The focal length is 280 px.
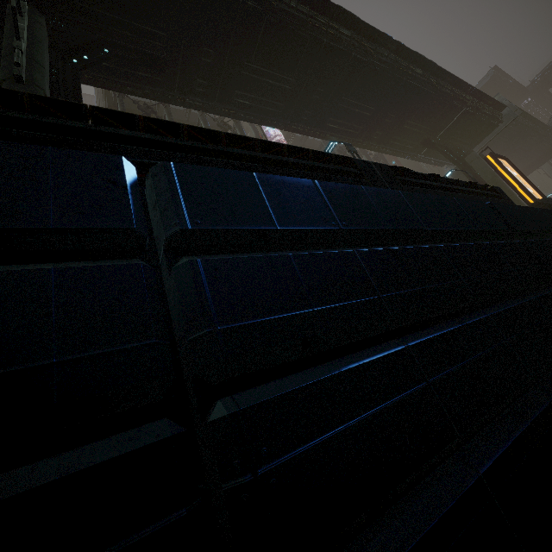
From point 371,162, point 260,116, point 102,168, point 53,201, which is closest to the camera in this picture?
point 53,201

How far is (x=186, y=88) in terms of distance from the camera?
12188 mm

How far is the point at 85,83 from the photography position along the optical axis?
11.4 meters

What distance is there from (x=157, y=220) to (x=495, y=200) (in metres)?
8.94

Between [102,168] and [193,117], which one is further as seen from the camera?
[193,117]

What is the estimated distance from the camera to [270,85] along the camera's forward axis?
13.4 m

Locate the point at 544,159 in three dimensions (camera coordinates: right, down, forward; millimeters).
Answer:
(35835, -15473, 36812)

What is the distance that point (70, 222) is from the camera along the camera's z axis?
159 centimetres

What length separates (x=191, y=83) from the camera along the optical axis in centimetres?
1208

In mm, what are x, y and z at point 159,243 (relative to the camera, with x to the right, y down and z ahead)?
(-880, -245, 2094)

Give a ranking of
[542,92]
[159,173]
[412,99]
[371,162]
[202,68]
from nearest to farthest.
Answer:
1. [159,173]
2. [371,162]
3. [202,68]
4. [412,99]
5. [542,92]

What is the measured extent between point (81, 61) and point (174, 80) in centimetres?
407

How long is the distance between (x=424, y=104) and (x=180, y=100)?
15188 millimetres

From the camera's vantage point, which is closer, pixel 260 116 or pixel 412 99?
pixel 260 116

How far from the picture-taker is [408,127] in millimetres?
19094

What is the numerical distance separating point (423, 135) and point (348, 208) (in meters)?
22.4

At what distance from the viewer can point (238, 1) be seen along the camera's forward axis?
10.3 m

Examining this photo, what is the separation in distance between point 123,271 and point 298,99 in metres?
16.0

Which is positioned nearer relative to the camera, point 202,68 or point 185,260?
point 185,260

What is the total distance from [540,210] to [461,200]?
3920mm

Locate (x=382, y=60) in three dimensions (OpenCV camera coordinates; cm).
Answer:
(549, -1110, 1423)

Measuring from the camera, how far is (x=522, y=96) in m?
47.1

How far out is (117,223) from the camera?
1.72m
